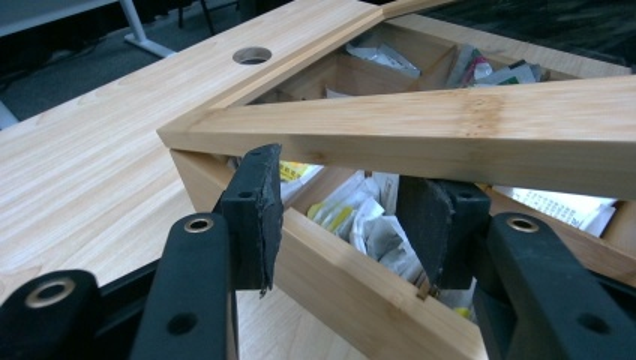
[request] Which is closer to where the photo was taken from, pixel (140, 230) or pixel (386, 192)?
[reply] Pixel (386, 192)
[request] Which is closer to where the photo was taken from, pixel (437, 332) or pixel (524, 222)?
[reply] Pixel (524, 222)
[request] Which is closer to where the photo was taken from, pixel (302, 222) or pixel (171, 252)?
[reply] Pixel (171, 252)
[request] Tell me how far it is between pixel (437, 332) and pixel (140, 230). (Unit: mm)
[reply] 208 mm
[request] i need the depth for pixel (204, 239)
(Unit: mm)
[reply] 69 mm
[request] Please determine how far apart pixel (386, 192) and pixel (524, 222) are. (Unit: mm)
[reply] 123 mm
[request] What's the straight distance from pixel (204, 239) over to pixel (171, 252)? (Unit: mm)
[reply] 7 mm
